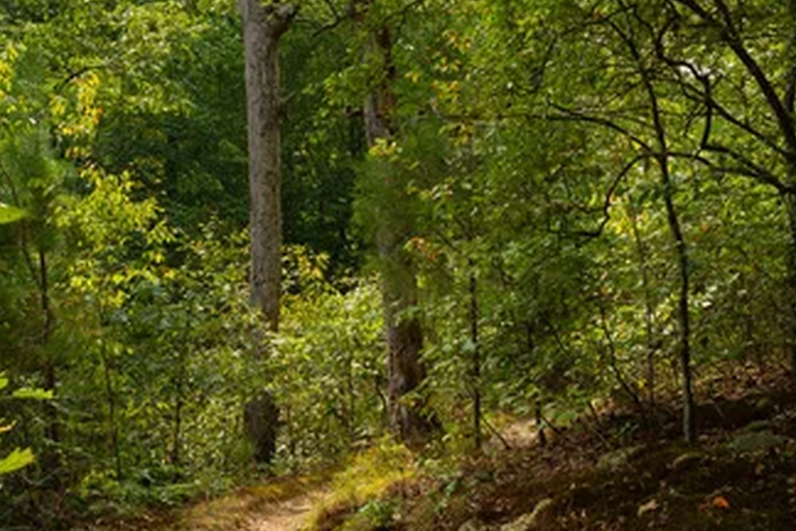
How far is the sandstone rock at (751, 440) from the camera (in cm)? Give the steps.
Edge pixels: (728, 443), (781, 440)
Physical size ~ 29.2 cm
Size in the image = sqrt((781 - 728)**2 + (443 - 440)**2) = 53 px
Focal length ~ 900 px
Distance = focal length * physical size / size in the image = 900 * 29.2 / 53 = 495.8 cm
